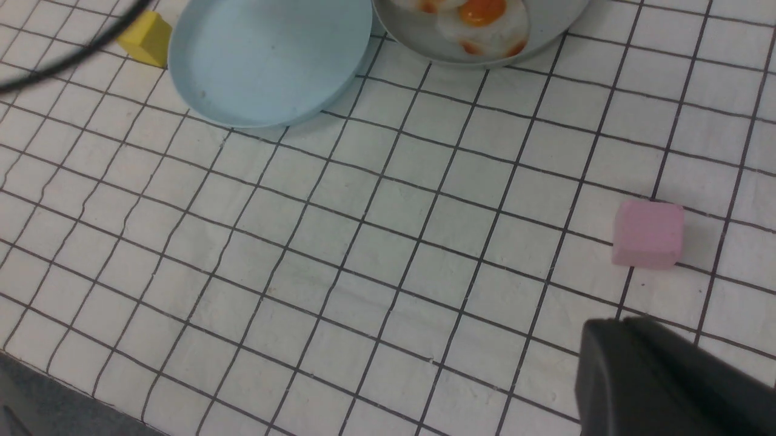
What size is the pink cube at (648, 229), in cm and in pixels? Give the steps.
True span ≈ 4.4 cm
Opposite edges: (646, 268), (650, 201)
Span in pixels = √((650 - 646)² + (268 - 201)²) = 67 px
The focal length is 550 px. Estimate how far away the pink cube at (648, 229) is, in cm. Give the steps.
Distance = focal length × true span / span in pixels = 550 × 4.4 / 67 = 36.1 cm
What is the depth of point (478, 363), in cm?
36.9
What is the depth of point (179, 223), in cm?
45.2
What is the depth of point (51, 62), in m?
0.55
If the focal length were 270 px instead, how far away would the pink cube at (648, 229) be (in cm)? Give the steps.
Distance = focal length × true span / span in pixels = 270 × 4.4 / 67 = 17.7 cm
